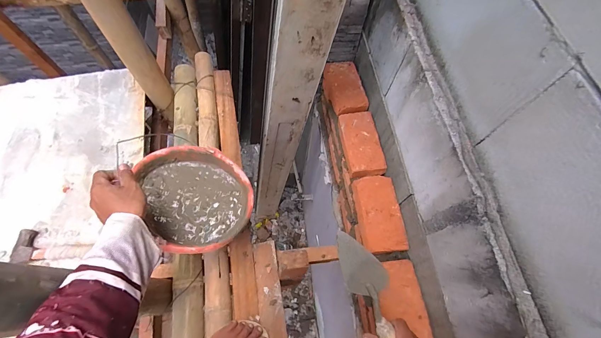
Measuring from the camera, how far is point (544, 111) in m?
0.370

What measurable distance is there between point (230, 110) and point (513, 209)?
2.553 feet

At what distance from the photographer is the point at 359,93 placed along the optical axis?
93.9 centimetres

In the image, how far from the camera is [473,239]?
48.4cm

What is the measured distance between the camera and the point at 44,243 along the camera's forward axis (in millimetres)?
696

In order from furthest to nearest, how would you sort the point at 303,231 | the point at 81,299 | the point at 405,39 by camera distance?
the point at 303,231
the point at 405,39
the point at 81,299

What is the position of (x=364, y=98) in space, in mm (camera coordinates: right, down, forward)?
(210, -233, 931)

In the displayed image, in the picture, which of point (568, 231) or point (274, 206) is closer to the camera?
point (568, 231)

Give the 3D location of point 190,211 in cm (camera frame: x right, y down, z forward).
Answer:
(-23.9, 9.3, 60.9)

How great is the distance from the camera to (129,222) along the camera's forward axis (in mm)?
407

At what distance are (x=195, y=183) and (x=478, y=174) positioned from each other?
1.867 feet

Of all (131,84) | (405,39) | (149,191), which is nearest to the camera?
(149,191)

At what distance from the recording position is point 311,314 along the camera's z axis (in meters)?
2.004

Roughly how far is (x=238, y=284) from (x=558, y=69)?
0.708 meters

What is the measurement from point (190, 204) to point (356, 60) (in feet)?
2.525

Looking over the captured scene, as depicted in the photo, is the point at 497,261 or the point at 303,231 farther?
the point at 303,231

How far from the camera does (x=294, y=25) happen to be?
0.595 m

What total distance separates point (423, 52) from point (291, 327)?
6.451 ft

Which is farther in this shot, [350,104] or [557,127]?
[350,104]

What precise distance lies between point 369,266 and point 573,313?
0.255 meters

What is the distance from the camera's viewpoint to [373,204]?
2.460 feet

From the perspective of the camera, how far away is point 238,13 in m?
1.214

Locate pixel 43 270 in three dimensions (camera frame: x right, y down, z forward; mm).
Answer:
(-319, 126, 349)
